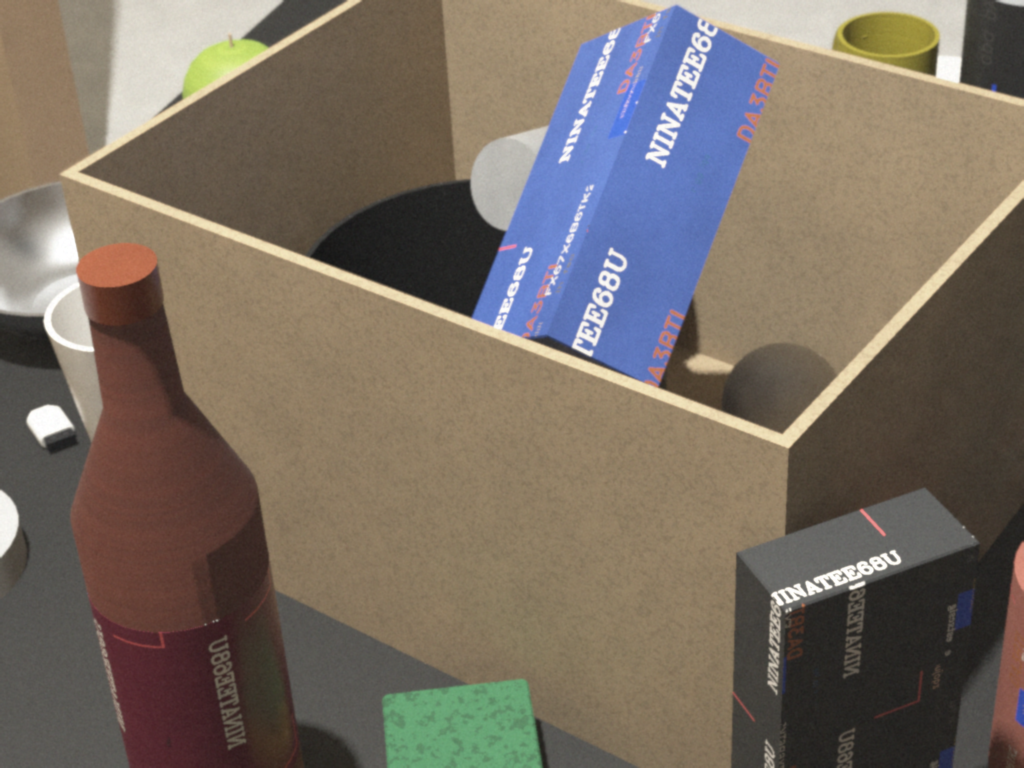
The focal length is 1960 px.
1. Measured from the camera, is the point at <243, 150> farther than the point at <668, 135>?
Yes.
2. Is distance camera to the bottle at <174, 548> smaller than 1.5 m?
Yes.
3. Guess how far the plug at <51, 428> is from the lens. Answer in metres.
Approx. 1.132 m.
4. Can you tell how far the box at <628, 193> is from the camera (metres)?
Approx. 0.871 m.
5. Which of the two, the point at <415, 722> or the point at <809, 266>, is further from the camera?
The point at <809, 266>.
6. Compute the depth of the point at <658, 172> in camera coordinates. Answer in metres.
Approx. 0.877 m.
